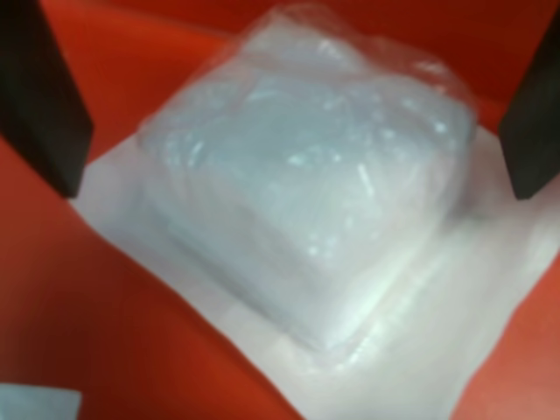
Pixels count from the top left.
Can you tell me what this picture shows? A gripper's two dark fingers are on either side of a soft-looking white bundle in shiny clear plastic, resting on a white sheet over a red-orange surface.
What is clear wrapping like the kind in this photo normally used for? It is normally used to cover items and keep them clean and together.
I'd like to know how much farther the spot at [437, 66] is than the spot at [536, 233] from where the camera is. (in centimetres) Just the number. 2.4
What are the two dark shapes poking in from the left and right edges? The gripper's fingers
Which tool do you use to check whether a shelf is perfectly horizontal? A spirit level
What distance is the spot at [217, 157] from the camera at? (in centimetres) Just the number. 8.9
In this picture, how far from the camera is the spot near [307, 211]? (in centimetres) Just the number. 8.4
